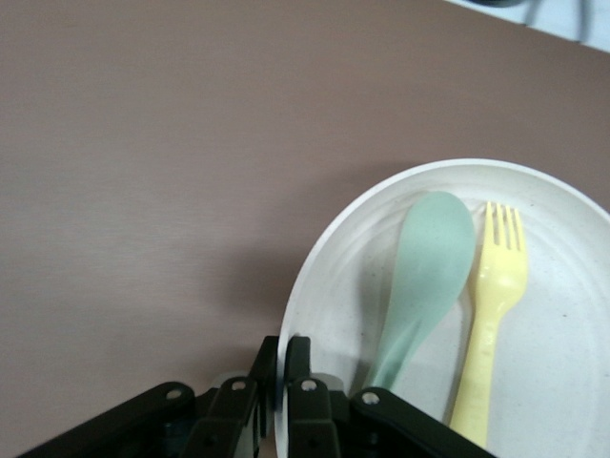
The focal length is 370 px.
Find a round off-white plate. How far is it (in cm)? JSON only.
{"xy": [549, 410], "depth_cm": 17.9}
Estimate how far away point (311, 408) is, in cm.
10.4
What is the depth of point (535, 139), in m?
0.205
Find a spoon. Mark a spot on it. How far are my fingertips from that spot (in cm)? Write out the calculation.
Where the fingertips would meet: pixel (284, 372), depth ~ 16.4 cm
Spoon: pixel (435, 255), depth ~ 17.7 cm
Forward = object depth - fingertip depth = 17.7 - 16.4 = 1.3 cm
Right of the fingertips ~ 7.1 cm
Down from the fingertips ~ -5.2 cm
Straight-line distance = sqrt(forward**2 + right**2 + down**2) = sqrt(1.3**2 + 7.1**2 + (-5.2)**2) = 8.9 cm
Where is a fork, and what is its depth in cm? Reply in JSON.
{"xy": [500, 279], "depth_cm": 18.4}
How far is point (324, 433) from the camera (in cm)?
8.9
